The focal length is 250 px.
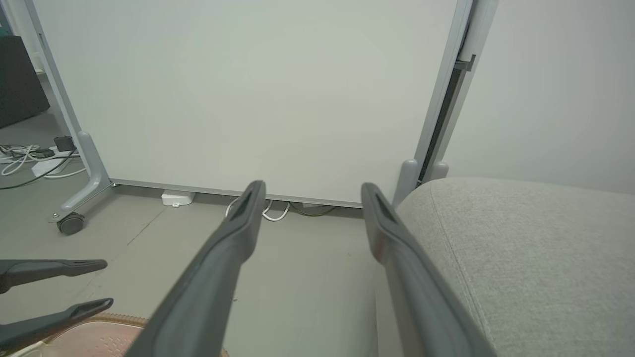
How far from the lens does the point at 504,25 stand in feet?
1.52

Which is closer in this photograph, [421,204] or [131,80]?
[421,204]

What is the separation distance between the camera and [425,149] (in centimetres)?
62.6

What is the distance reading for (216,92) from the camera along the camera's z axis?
59.8 cm

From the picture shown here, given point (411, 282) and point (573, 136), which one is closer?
point (411, 282)

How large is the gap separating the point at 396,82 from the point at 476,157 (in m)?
0.29

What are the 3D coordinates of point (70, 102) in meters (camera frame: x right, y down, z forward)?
(-0.693, -0.211, 0.655)

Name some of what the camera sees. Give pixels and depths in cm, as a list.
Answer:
- pale partition panel [248, 89]: 58.6 cm

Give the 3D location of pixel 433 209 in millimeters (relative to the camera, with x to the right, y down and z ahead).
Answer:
(160, 44, 326)

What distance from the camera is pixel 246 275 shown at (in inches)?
23.28

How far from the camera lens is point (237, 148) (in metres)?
0.68

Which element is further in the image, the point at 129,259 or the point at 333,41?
the point at 129,259

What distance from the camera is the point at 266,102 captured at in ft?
1.97

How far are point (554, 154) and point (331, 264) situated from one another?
637 millimetres

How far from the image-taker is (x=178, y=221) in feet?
2.42

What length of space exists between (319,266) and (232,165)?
37.3 cm

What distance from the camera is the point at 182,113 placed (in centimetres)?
63.5

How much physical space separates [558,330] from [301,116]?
559 mm
